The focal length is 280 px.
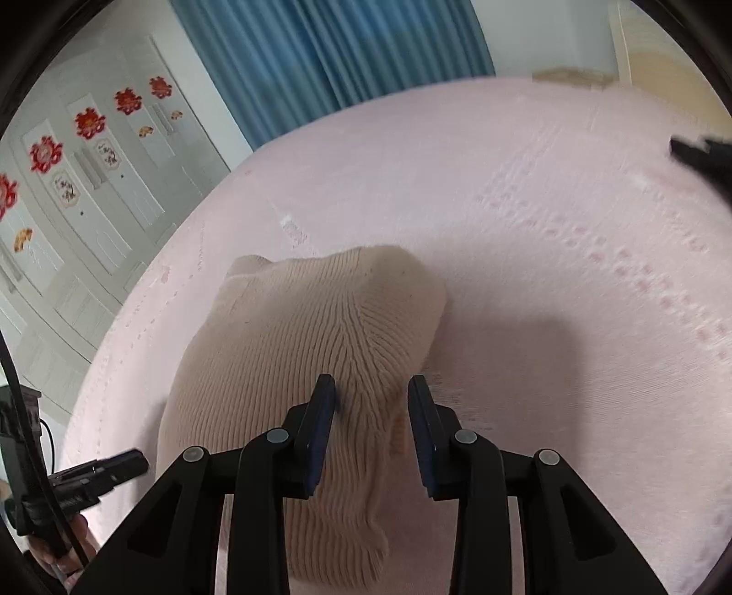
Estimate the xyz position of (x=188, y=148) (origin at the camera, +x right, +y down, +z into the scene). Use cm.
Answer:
(-144.4, -128.7, 160.0)

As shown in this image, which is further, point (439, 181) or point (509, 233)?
point (439, 181)

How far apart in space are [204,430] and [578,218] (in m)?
0.364

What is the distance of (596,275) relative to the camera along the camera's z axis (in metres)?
0.176

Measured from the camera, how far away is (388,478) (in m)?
0.147

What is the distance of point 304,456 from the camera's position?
0.239ft

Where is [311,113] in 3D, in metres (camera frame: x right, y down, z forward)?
(-0.432, -1.424, 1.635)

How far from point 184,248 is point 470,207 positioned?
2.243ft

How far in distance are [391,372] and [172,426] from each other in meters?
0.160

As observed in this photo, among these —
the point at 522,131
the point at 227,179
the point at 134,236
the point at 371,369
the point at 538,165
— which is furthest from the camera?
the point at 134,236

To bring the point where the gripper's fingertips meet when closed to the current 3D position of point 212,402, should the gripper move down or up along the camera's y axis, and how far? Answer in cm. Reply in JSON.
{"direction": "down", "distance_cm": 2.2}

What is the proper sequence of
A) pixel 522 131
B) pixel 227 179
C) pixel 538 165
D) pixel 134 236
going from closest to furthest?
pixel 538 165, pixel 522 131, pixel 227 179, pixel 134 236

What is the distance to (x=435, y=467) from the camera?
0.232 ft

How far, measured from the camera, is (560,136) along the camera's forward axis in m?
0.343

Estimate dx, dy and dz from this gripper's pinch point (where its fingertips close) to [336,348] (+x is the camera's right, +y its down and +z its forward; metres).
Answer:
(-0.020, -0.017, 0.022)

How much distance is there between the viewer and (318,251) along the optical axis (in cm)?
32.8

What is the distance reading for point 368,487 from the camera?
0.110m

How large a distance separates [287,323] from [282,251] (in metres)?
0.213

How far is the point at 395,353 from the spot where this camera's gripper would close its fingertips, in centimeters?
2.5

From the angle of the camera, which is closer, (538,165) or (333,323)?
(333,323)

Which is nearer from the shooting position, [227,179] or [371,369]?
[371,369]

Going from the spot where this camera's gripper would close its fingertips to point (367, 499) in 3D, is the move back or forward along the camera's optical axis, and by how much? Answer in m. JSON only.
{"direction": "back", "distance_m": 0.022}

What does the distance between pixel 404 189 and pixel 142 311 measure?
0.595 m

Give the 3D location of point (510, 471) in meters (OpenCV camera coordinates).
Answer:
(0.041, 0.047, 0.067)

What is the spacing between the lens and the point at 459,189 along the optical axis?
31.4cm

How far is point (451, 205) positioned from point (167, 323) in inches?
18.19

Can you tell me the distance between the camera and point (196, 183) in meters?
1.720
